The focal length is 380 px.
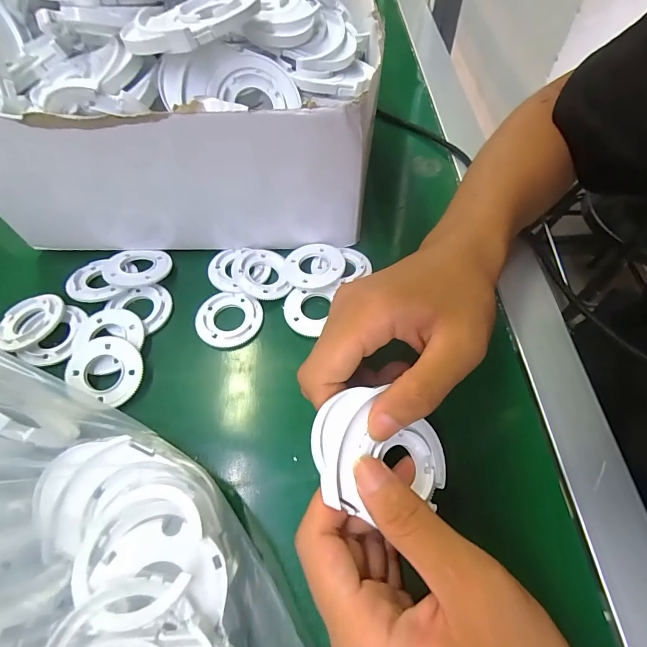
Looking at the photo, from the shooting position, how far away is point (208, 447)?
0.753 ft

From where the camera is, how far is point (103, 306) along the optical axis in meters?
0.270

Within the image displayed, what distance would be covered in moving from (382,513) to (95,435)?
0.162 meters

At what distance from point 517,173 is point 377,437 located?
0.657ft

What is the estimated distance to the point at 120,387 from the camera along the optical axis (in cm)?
24.0

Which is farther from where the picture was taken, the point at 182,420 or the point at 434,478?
the point at 182,420

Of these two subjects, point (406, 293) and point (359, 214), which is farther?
point (359, 214)

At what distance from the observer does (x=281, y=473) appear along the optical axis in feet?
0.720

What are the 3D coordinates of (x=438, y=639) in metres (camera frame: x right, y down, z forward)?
(0.038, 0.102, 0.124)

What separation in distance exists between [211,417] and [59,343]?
0.371 ft

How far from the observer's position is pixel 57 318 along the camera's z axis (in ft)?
0.858

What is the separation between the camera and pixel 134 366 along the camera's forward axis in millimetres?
244

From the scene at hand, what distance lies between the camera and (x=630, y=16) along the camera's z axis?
680 millimetres

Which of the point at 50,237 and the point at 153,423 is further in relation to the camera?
the point at 50,237

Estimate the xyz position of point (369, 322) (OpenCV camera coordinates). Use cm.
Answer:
(2.1, 0.0, 16.4)

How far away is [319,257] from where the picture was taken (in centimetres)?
28.5

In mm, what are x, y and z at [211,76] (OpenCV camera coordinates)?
(-58, -131, 205)

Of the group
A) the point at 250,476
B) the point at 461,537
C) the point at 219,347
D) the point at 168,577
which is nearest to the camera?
the point at 461,537

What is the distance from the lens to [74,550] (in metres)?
0.179

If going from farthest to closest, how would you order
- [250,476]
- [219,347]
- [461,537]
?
[219,347] > [250,476] > [461,537]

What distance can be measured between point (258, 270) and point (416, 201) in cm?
54.3

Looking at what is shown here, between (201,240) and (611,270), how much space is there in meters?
0.293

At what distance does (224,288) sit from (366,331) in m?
0.146
